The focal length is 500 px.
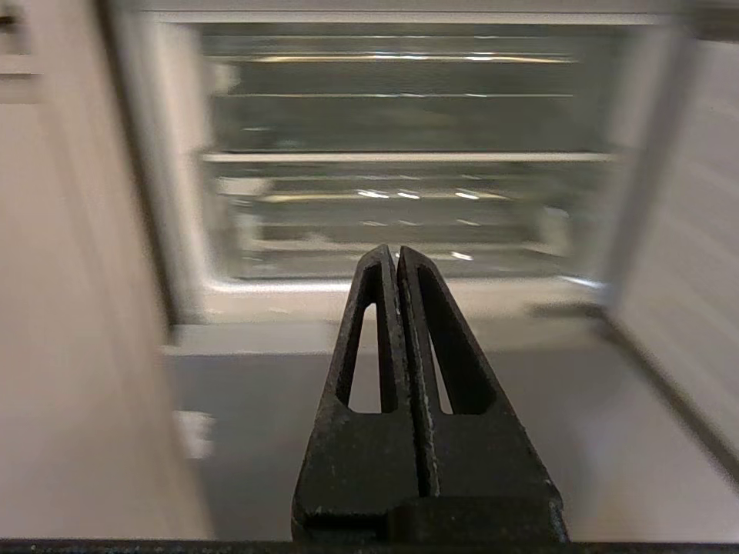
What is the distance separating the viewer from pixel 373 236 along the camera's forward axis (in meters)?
0.60

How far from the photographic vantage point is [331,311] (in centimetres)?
61.0

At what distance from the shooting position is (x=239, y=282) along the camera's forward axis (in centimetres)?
60.6

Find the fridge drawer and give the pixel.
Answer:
[397, 208]

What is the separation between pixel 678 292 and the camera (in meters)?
0.49
